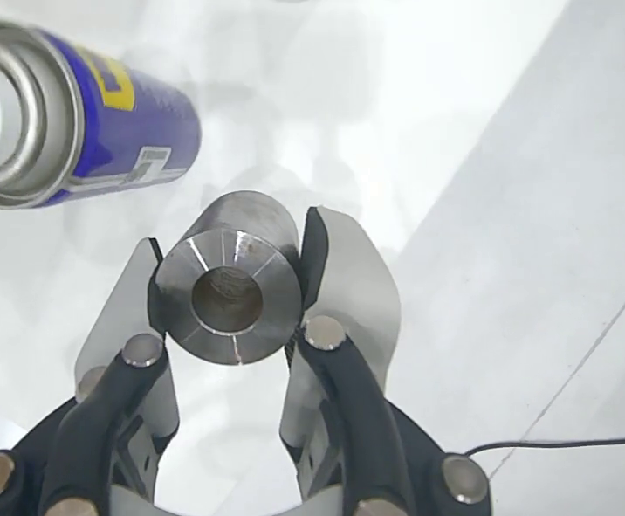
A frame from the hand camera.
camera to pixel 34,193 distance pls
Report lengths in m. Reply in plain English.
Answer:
I'd estimate 0.091 metres.
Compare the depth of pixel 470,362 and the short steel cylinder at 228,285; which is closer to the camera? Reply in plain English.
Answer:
The short steel cylinder at 228,285 is closer to the camera.
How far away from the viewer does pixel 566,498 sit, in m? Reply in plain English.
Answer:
About 0.800 metres.
